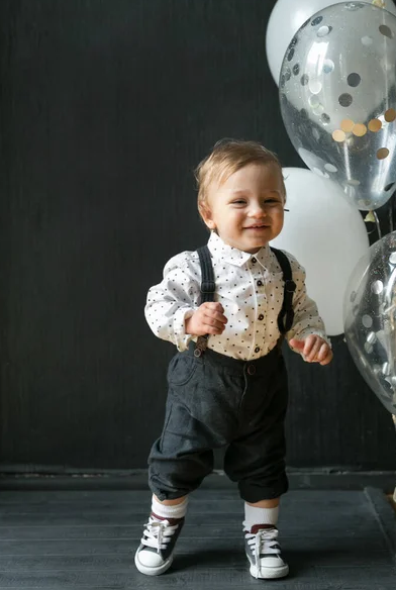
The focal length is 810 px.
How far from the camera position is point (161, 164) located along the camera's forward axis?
1.98 metres

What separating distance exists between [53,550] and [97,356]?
52cm

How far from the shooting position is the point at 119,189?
1984mm

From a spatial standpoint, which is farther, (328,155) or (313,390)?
(313,390)

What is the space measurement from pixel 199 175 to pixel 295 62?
0.27 meters

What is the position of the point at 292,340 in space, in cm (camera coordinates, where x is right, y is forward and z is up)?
(16, 141, -8)

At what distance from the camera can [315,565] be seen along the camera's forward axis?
159cm

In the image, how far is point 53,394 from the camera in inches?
80.2

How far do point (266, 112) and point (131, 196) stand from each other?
386 mm

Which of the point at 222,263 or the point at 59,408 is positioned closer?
the point at 222,263

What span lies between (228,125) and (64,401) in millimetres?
799

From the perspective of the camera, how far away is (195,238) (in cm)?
199

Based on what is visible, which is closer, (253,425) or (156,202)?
(253,425)

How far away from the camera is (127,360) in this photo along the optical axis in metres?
2.03

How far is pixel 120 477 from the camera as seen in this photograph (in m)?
2.05

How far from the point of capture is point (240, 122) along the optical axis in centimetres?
197

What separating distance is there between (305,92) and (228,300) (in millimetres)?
405

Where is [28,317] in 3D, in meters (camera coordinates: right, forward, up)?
(-0.42, 2.02, -0.06)

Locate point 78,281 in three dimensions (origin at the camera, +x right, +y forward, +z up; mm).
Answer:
(-298, 2010, 34)

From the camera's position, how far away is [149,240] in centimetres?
199

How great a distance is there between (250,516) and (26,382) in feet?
2.36
